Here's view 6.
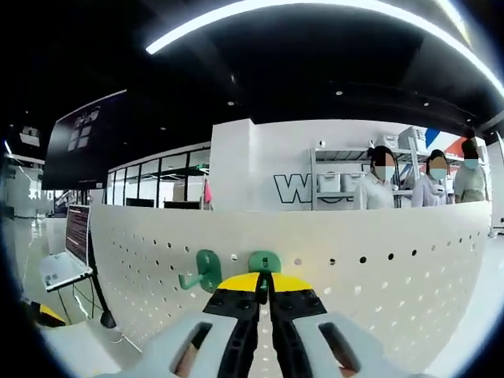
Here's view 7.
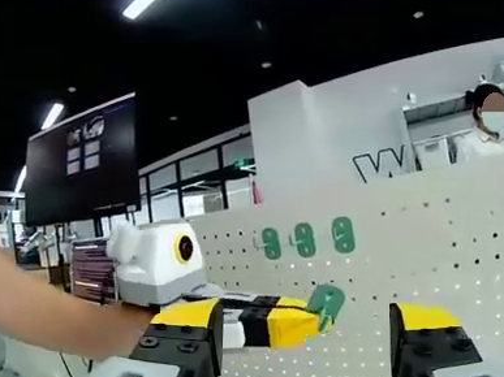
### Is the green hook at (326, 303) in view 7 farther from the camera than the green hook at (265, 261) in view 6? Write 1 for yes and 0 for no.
1

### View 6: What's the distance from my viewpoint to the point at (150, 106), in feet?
~8 ft

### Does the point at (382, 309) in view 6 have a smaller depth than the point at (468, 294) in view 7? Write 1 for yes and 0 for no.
1

